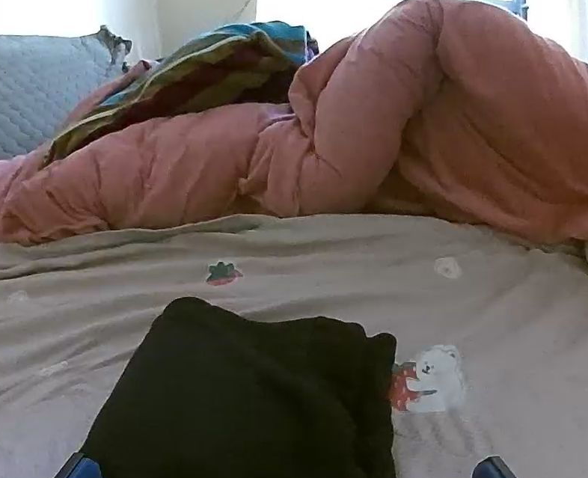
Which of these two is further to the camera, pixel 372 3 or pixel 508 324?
pixel 372 3

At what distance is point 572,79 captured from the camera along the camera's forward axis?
0.43 meters

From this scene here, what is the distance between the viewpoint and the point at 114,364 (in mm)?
420

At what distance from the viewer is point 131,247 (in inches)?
26.16

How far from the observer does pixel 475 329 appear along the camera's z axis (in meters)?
0.42

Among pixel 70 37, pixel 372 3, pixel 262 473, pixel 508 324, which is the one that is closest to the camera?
pixel 262 473

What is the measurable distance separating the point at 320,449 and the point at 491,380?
0.20 metres

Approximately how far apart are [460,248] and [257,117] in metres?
0.37

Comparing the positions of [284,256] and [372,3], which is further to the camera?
[372,3]

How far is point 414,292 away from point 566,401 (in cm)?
22.4

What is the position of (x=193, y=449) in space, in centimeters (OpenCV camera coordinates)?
(-5.6, 11.4, 22.9)

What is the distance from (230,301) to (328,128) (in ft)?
0.95

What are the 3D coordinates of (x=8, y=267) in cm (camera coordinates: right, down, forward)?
(-47.4, 2.6, 66.1)

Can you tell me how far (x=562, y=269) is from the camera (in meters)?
0.53

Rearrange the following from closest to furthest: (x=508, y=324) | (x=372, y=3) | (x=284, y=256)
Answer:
(x=508, y=324), (x=284, y=256), (x=372, y=3)

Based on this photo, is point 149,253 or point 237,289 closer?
point 237,289

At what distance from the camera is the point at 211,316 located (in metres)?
0.40

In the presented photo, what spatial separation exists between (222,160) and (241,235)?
121 millimetres

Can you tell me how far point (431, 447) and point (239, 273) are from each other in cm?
35.6

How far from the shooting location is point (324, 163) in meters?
0.63

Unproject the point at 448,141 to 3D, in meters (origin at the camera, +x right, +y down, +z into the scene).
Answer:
(0.223, -0.151, 0.640)

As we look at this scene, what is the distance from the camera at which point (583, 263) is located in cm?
54.3

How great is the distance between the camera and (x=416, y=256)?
1.903ft
